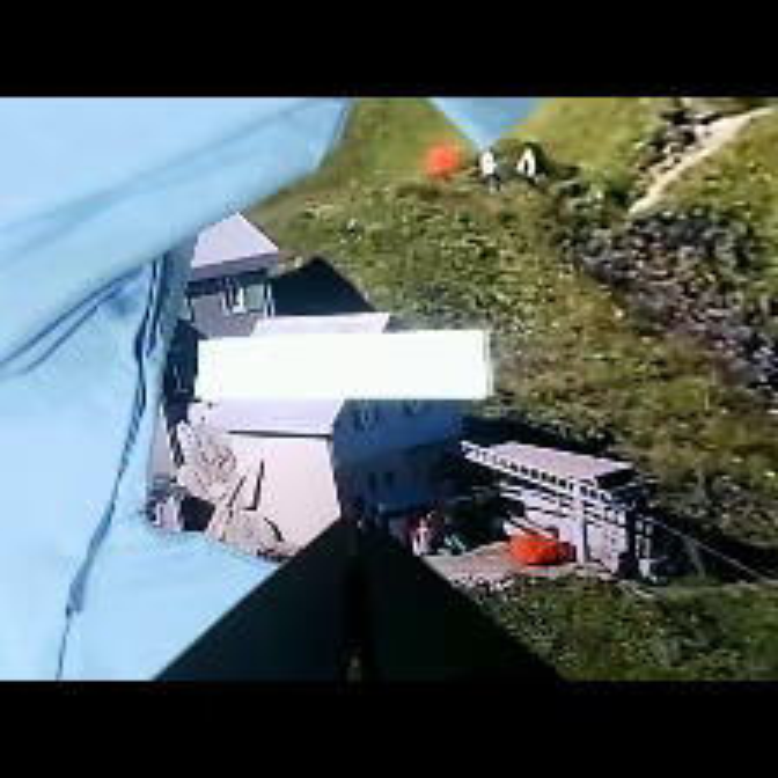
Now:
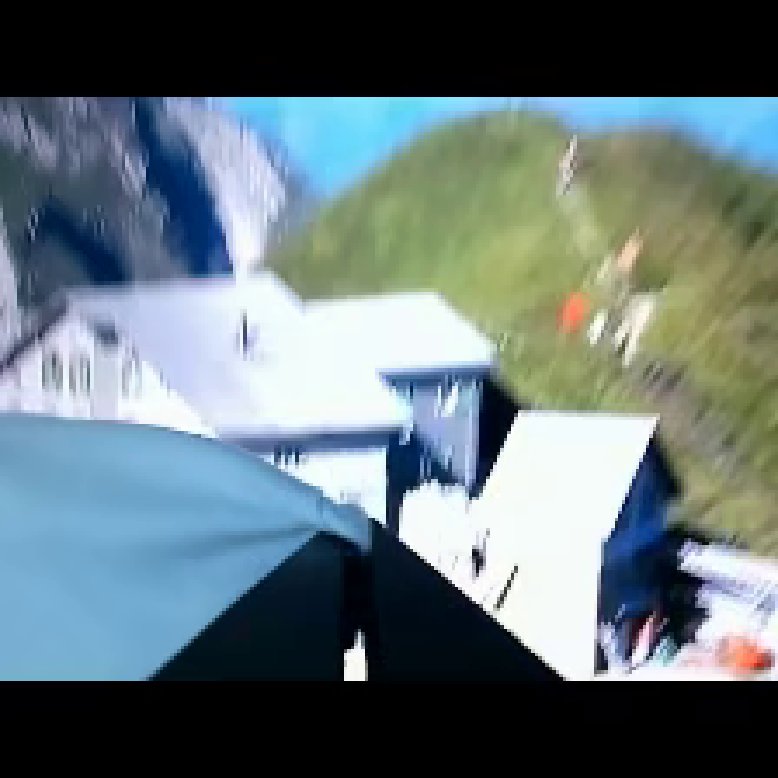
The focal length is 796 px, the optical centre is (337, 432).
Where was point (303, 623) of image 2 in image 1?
on the gripper
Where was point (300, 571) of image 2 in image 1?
on the gripper
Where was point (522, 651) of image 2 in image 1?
on the gripper
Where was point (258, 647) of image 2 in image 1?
on the gripper
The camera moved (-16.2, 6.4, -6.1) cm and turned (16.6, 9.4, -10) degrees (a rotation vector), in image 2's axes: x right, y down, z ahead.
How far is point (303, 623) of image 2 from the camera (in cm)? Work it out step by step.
Same point in image 1: it moves with the camera, so can't triangulate
Estimated depth ≈ 11.2 cm
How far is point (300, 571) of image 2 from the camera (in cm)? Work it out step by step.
Same point in image 1: it moves with the camera, so can't triangulate
Estimated depth ≈ 13.2 cm
